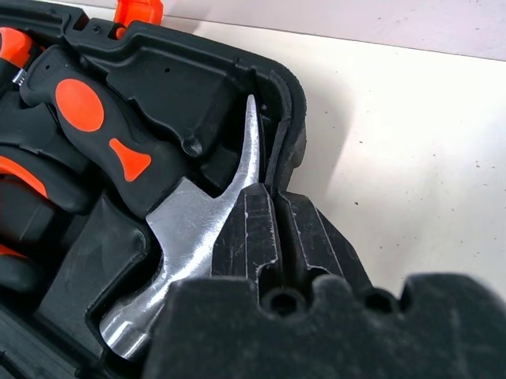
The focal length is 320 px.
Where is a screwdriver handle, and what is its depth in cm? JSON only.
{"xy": [145, 166], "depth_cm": 12.2}
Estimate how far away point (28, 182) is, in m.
0.141
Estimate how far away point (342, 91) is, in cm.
14.0
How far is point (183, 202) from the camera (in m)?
0.121
